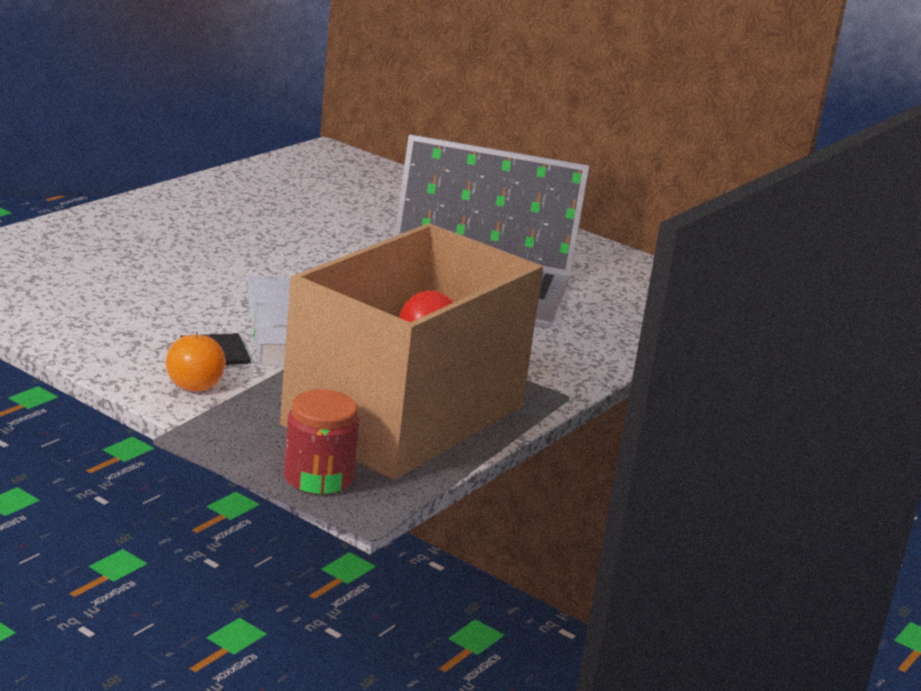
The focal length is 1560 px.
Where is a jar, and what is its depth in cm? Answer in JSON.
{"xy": [321, 442], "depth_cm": 193.1}
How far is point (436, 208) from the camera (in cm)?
270.1
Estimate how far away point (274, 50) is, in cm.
498.9
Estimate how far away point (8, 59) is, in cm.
475.4
